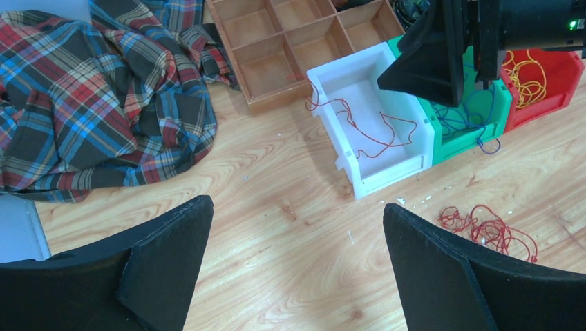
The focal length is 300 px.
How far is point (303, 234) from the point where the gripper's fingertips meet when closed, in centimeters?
29.0

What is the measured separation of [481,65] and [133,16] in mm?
473

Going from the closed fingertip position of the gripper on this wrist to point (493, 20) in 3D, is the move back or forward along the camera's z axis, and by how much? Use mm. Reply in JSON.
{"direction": "forward", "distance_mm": 41}

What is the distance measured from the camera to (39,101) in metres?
0.369

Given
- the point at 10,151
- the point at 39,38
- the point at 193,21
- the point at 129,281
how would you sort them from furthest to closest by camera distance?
1. the point at 193,21
2. the point at 39,38
3. the point at 10,151
4. the point at 129,281

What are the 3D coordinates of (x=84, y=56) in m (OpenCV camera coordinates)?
(-0.289, -0.152, 0.399)

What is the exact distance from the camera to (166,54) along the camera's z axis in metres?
0.419

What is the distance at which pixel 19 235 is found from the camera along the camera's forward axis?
0.410m

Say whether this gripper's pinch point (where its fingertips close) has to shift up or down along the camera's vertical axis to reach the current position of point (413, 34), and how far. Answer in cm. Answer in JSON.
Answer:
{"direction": "up", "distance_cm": 15.0}

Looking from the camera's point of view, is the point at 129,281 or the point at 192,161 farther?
the point at 192,161

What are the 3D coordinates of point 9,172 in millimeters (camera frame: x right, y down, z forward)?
(-365, 4, 373)

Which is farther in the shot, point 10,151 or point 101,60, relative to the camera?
point 101,60

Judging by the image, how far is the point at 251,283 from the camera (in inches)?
16.25

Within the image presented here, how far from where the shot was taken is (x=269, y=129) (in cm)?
45.8

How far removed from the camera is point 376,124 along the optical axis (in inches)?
18.25

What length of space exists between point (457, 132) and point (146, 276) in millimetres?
475

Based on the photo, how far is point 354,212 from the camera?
438 millimetres

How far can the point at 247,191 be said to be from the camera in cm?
43.8

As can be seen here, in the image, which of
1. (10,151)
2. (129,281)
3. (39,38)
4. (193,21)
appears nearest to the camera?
(129,281)

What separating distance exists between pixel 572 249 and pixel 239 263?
489 mm

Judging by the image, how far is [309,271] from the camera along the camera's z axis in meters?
0.419

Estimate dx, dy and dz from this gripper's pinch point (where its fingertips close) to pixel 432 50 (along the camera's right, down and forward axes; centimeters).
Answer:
(10.5, -11.0, 8.1)

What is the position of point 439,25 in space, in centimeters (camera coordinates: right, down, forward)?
(9.9, -10.1, 20.8)

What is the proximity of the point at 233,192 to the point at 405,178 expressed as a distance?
0.850ft

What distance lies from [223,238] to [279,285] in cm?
10.3

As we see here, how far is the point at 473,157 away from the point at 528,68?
0.558 feet
